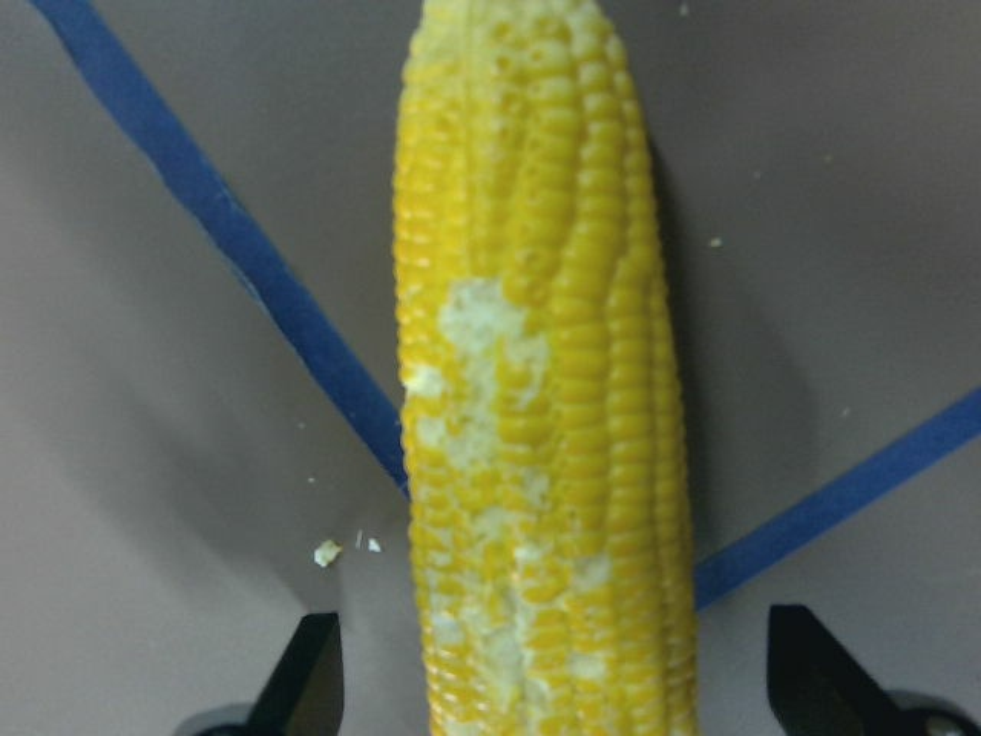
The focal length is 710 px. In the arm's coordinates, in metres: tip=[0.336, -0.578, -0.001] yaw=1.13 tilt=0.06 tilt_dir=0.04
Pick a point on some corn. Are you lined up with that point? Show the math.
Corn: at (537, 384)
Going straight down, the gripper lands at: (548, 620)
Gap right in the picture ≈ -0.006 m
Gap up in the picture ≈ 0.065 m
Picture right, in the arm's axes = (cos(yaw), sin(yaw)) = (cos(1.13), sin(1.13)) = (0.427, 0.904)
Picture up, in the arm's axes = (-sin(yaw), cos(yaw)) = (-0.904, 0.427)
Move = gap right × picture right + gap up × picture up = -0.006 × (0.427, 0.904) + 0.065 × (-0.904, 0.427) = (-0.061, 0.022) m
Goal = tip + move = (0.336, -0.578) + (-0.061, 0.022) = (0.275, -0.556) m
Distance to move = √((-0.061)² + 0.022²) = 0.065 m
Lined up (within 0.02 m)? 0.065 ≥ 0.02, so no
